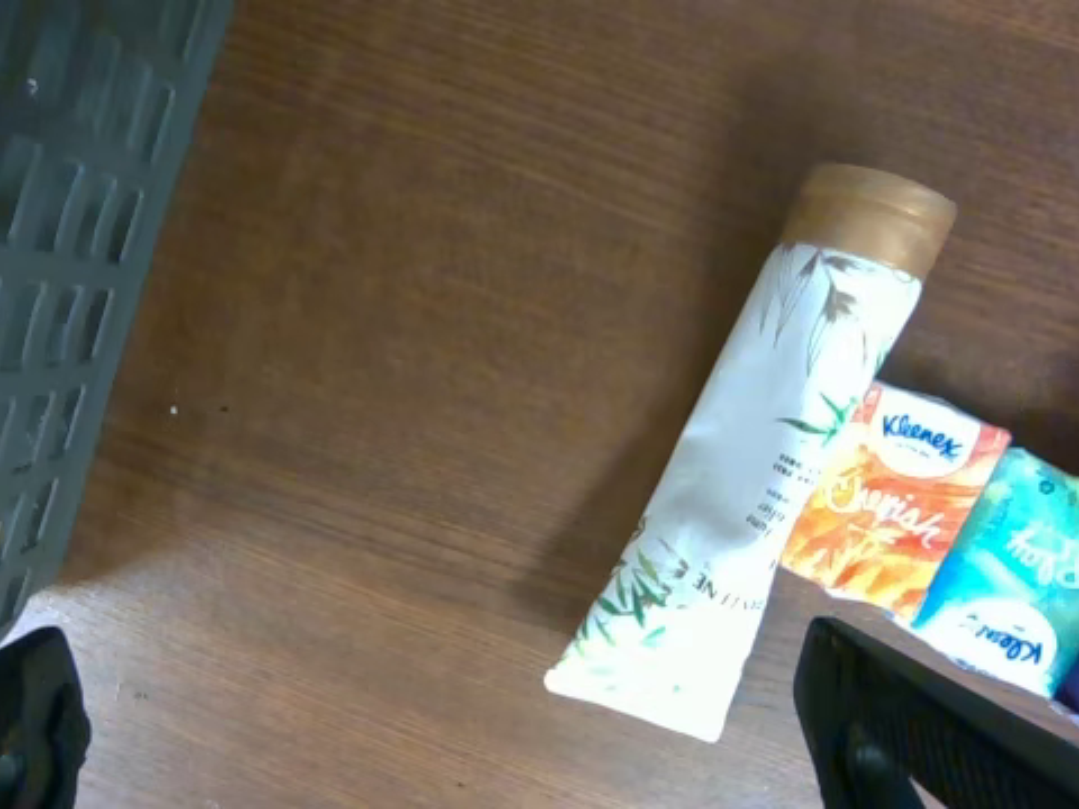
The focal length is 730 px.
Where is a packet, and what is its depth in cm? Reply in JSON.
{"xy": [918, 457], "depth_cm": 25.6}
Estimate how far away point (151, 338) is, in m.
0.309
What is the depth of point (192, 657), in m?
0.317
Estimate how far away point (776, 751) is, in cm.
29.3
